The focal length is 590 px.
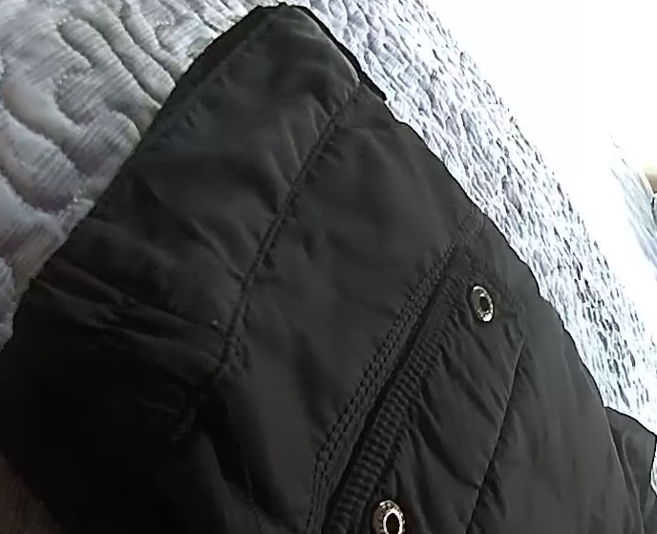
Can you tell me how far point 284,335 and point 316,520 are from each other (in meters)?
0.045

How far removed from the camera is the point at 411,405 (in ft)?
0.556

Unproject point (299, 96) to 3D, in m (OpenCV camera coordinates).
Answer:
(-0.008, -0.054, 0.180)

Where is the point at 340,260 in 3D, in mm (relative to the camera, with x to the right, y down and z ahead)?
(3, -2, 167)

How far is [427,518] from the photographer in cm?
15.5

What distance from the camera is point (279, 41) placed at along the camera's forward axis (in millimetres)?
185

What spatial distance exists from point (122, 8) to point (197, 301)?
161mm

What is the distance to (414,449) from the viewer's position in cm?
16.4

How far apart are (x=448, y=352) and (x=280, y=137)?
0.085 meters

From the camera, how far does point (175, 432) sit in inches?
4.15

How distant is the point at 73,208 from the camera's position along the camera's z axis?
16.2cm

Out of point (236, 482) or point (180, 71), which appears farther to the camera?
point (180, 71)

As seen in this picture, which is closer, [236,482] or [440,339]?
[236,482]

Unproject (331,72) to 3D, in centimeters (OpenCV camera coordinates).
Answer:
(0.2, -6.8, 19.4)

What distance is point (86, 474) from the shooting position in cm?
11.3

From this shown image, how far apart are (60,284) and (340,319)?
7.6cm

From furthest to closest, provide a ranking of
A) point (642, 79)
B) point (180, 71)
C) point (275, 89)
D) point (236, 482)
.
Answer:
point (642, 79) > point (180, 71) > point (275, 89) > point (236, 482)

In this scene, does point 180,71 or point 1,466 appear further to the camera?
point 180,71

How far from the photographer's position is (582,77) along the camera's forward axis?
56.87 inches

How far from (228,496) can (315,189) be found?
0.308 ft

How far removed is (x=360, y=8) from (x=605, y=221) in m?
0.591

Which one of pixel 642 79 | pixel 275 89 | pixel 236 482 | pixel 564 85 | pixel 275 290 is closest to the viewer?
pixel 236 482

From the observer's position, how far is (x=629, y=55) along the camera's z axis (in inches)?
70.39
